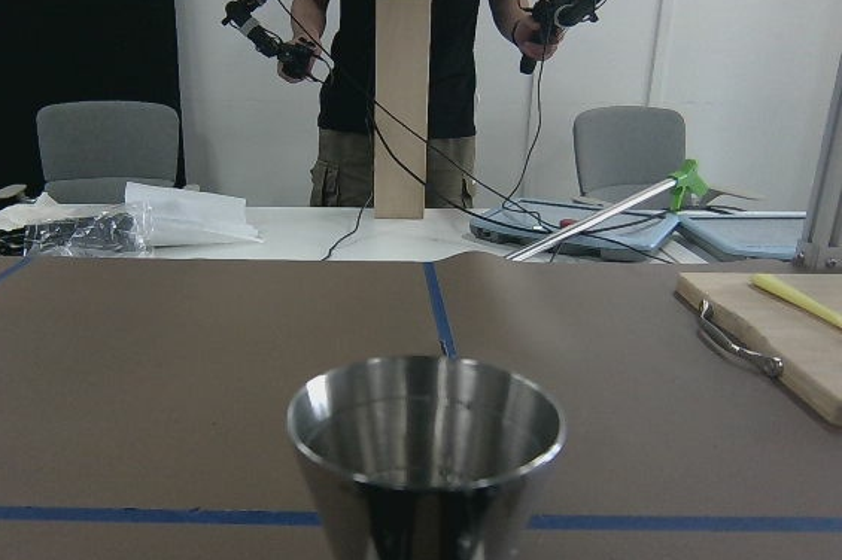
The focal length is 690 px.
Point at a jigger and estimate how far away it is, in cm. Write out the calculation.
Location: (419, 508)
Edge pixels: (312, 495), (534, 495)
Apparent size = 534 - 312 = 222 px
Actual size ≈ 5.8 cm
Depth = focal length × actual size / apparent size = 690 × 5.8 / 222 = 18.0 cm
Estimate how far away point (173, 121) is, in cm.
225.8
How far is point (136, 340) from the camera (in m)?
0.51
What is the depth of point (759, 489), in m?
0.34
